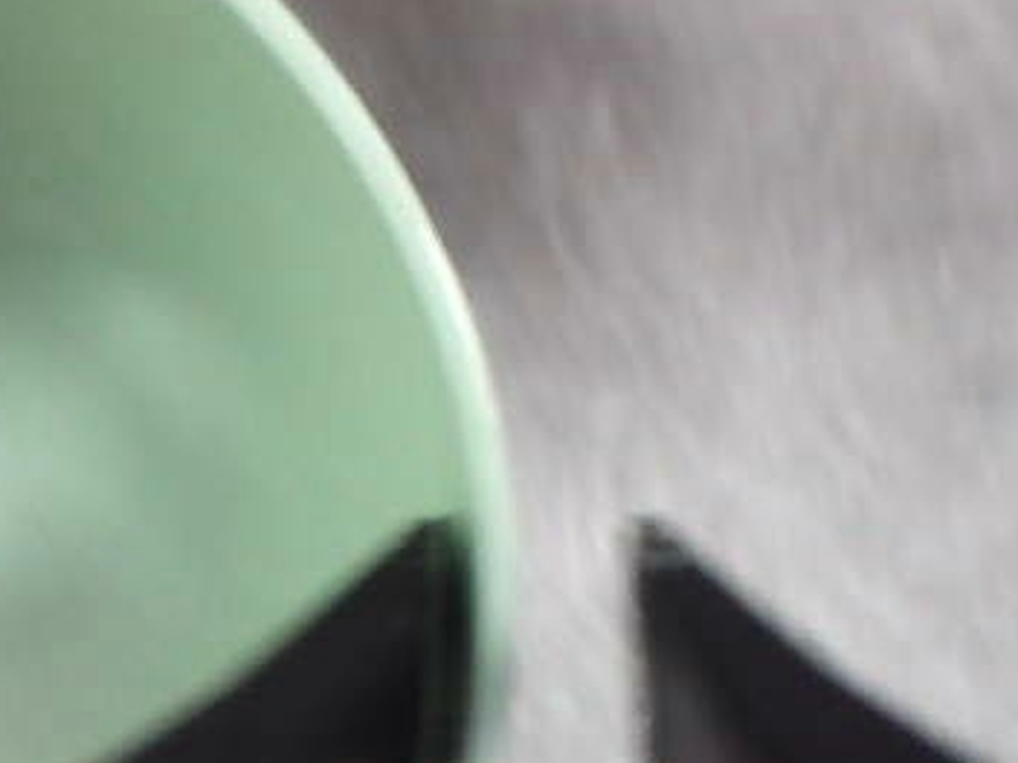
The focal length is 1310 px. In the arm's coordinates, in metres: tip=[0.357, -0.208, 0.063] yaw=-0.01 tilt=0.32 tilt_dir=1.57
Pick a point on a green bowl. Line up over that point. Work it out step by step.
Green bowl: pixel (36, 349)
Spot straight below the gripper: (540, 462)
Gap right in the picture ≈ -0.069 m
Gap up in the picture ≈ 0.018 m
Picture right, in the arm's axes = (cos(yaw), sin(yaw)) = (cos(-0.01), sin(-0.01)) = (1.000, -0.010)
Picture up, in the arm's axes = (-sin(yaw), cos(yaw)) = (0.010, 1.000)
Move = gap right · picture right + gap up · picture up = -0.069 · (1.000, -0.010) + 0.018 · (0.010, 1.000) = (-0.069, 0.019) m
Target = tip + move = (0.357, -0.208) + (-0.069, 0.019) = (0.288, -0.189) m
Distance to move = √((-0.069)² + 0.019²) = 0.072 m
Lined up before the move (within 0.02 m)? 0.072 ≥ 0.02, so no
